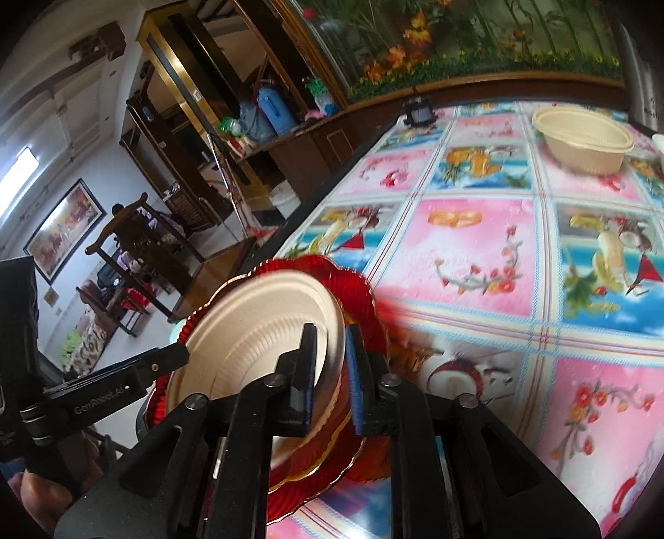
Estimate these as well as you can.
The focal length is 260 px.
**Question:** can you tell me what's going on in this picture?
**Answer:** a black gripper is reaching toward a stack of dishes at the edge of a table with a colorful patterned cover, in a room with wooden furniture.

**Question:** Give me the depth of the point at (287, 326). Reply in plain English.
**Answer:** The distance between the lens and the point at (287, 326) is 7.3 in.

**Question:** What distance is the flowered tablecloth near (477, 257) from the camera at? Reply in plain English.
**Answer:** The flowered tablecloth near (477, 257) lies at roughly 6.7 in from the camera.

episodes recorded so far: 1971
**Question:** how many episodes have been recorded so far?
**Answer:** 1971 episodes

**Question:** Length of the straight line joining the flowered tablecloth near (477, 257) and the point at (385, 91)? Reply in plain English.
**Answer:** The distance from the flowered tablecloth near (477, 257) to the point at (385, 91) is 50.1 in.

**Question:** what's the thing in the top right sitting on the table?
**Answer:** it's an empty cream-colored bowl.

